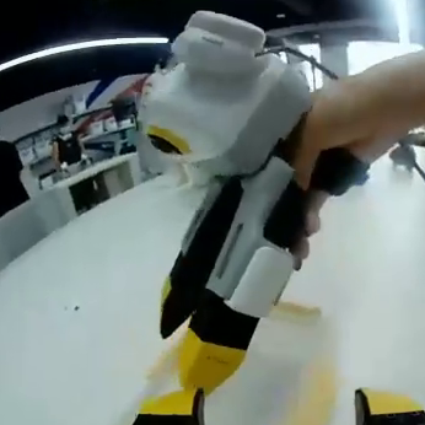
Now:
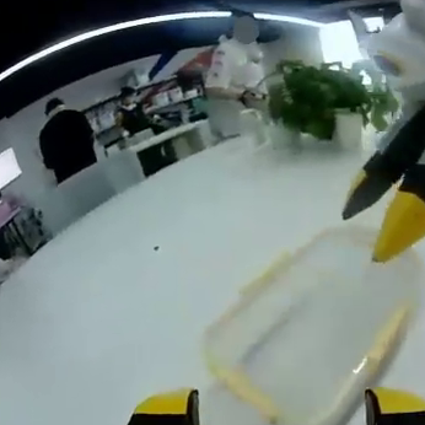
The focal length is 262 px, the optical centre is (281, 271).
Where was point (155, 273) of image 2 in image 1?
[76, 338]
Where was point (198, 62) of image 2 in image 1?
[133, 89]
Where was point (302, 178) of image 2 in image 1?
hidden
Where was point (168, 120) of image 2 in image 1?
[102, 151]
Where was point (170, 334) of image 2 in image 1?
[95, 409]
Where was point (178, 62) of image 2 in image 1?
[115, 89]
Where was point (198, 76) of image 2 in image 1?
[132, 105]
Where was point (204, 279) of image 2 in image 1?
[122, 348]
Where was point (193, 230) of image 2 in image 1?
[111, 288]
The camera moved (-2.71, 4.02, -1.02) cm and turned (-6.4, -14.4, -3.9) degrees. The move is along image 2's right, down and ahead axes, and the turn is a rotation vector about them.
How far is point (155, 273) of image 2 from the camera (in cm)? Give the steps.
In image 1: (76, 338)
Lens distortion: too large to triangulate
Depth by eye ≈ 36.2 cm
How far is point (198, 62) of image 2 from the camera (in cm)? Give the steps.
In image 1: (133, 89)
Lens distortion: too large to triangulate
Depth by eye ≈ 317.9 cm
